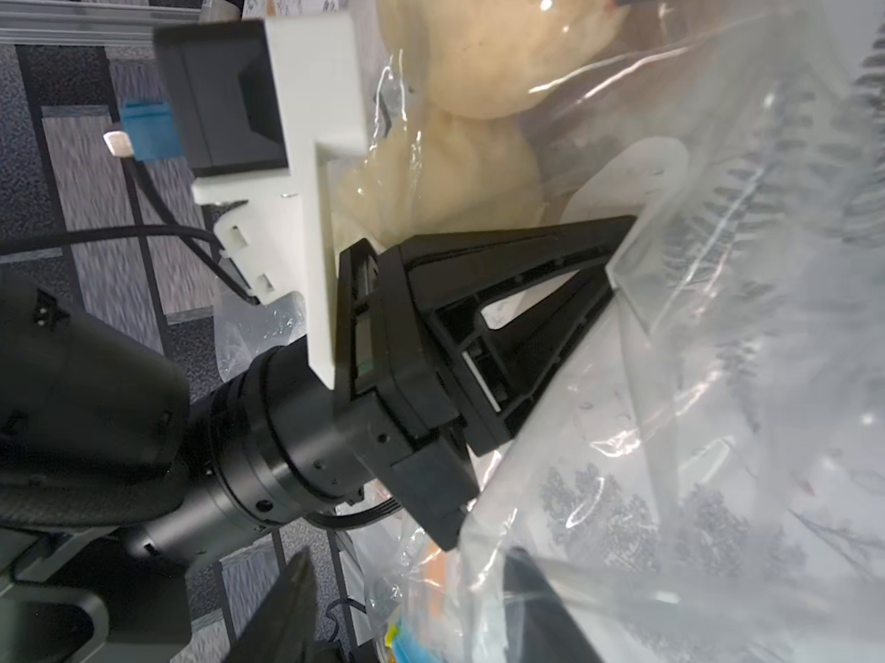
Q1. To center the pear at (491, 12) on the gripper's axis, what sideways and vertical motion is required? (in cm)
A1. It's 2.2 centimeters right and 10.1 centimeters up in the gripper's frame.

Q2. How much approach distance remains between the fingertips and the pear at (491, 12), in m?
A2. About 0.077 meters.

